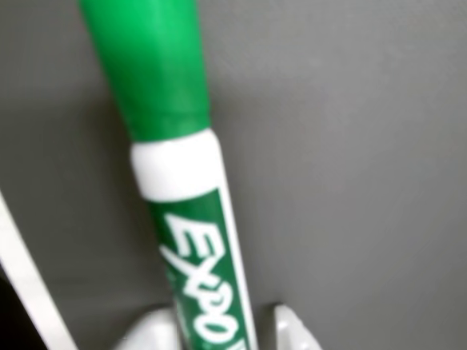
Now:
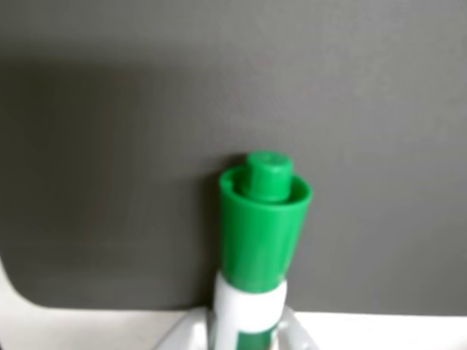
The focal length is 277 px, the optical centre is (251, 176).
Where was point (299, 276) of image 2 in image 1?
[330, 332]
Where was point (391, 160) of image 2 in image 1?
[396, 232]
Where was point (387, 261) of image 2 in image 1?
[413, 316]
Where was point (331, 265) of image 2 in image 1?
[359, 322]
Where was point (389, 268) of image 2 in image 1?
[416, 322]
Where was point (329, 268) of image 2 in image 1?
[358, 325]
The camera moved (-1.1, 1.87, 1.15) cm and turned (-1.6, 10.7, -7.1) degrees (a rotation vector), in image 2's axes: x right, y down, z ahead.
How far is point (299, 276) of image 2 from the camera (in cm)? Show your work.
Match in image 1: (330, 332)
Lens distortion: small
With the camera's turn undone = (330, 332) rotated by (1.6, -10.7, 7.1) degrees = (257, 323)
Disparity in y = 323 - 276 = 47 px
Pixels from centre = 323 - 176 = 147 px
Depth = (focal length * move down - pixels from centre * move ahead) / disparity = (277 * 1.87 - 147 * 1.15) / 47 = (517.99 - 169.05) / 47 = 348.94 / 47 = 7.4 cm
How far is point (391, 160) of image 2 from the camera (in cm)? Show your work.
Match in image 1: (396, 232)
Lens distortion: small
With the camera's turn undone = (396, 232) rotated by (1.6, -10.7, 7.1) degrees = (328, 233)
Disparity in y = 233 - 160 = 73 px
Pixels from centre = 233 - 176 = 57 px
Depth = (focal length * move down - pixels from centre * move ahead) / disparity = (277 * 1.87 - 57 * 1.15) / 73 = (517.99 - 65.55) / 73 = 452.44 / 73 = 6.2 cm
